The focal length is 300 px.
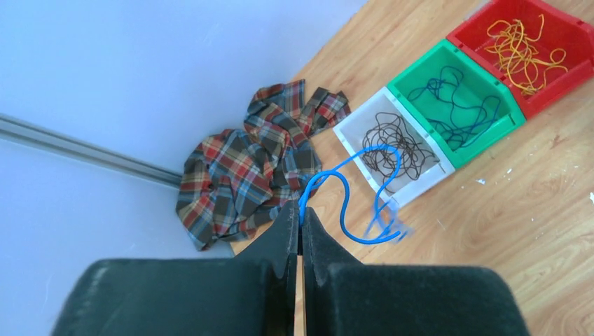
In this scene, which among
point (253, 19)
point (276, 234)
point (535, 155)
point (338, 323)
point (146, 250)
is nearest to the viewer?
point (338, 323)

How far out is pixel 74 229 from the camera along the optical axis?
0.492m

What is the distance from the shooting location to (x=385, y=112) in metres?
0.561

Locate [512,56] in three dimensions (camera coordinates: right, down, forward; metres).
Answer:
(0.350, -0.192, 0.499)

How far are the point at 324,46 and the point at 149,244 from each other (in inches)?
23.36

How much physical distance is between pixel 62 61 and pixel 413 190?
625 millimetres

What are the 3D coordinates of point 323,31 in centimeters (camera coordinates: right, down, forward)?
(5.0, -33.1, 71.5)

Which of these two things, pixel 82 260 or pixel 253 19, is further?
pixel 253 19

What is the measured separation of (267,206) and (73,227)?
1.130 ft

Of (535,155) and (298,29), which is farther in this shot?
(298,29)

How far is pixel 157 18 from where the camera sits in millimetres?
528

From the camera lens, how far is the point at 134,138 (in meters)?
0.671

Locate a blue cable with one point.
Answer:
(343, 211)

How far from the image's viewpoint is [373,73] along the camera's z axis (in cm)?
64.6

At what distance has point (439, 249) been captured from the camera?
487 millimetres

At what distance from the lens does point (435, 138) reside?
462 millimetres

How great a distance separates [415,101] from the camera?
0.575 meters

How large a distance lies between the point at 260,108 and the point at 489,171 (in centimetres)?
51.4
